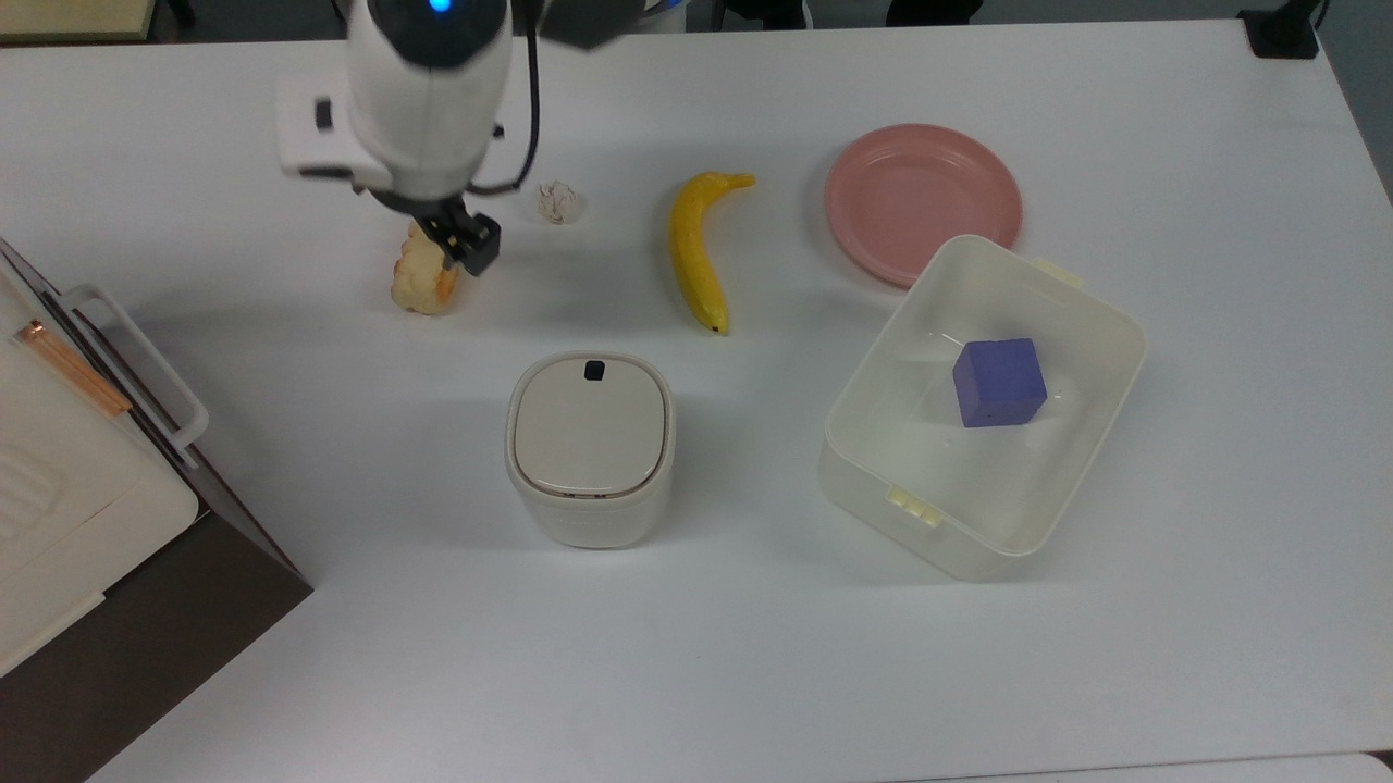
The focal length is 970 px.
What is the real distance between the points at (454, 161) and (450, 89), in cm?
9.4
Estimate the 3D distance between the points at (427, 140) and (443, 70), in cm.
6.7
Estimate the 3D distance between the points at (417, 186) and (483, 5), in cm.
15.5
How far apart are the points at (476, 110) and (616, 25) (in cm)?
11.2
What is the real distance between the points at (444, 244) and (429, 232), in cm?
1.6
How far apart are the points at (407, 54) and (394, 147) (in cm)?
9.9
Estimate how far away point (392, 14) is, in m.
0.469
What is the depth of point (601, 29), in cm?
57.6
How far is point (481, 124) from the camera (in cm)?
55.0
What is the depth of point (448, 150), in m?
0.572
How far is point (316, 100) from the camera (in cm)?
59.3
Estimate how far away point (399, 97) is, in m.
0.501
